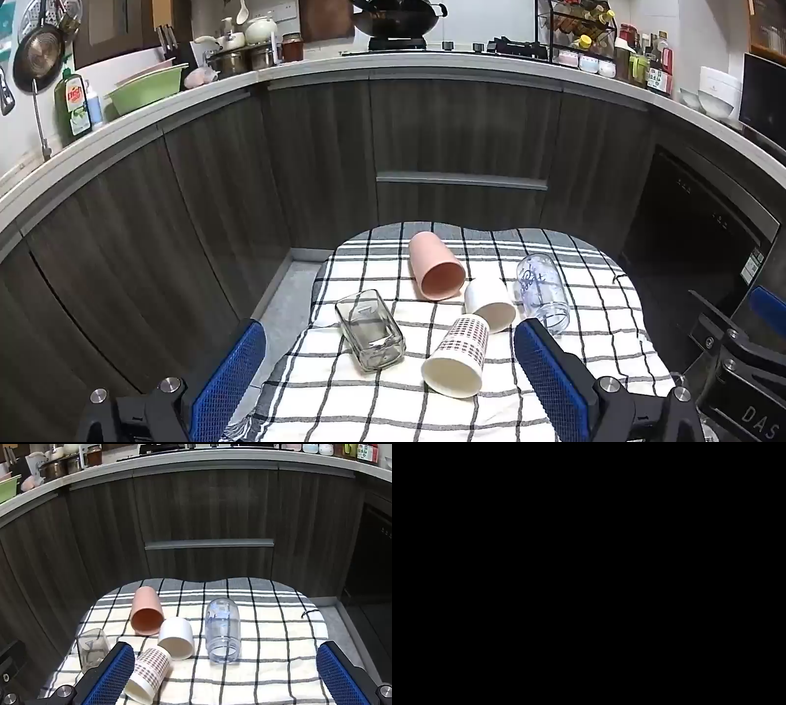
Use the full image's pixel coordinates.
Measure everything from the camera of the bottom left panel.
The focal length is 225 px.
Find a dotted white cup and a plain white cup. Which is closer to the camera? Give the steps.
Dotted white cup: at (149, 674), depth ≈ 31.8 cm
Plain white cup: at (176, 633), depth ≈ 38.4 cm
Depths: 31.8 < 38.4
Closer to the camera: dotted white cup
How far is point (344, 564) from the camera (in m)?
1.024
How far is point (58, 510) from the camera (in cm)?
78.4
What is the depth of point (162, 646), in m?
0.384
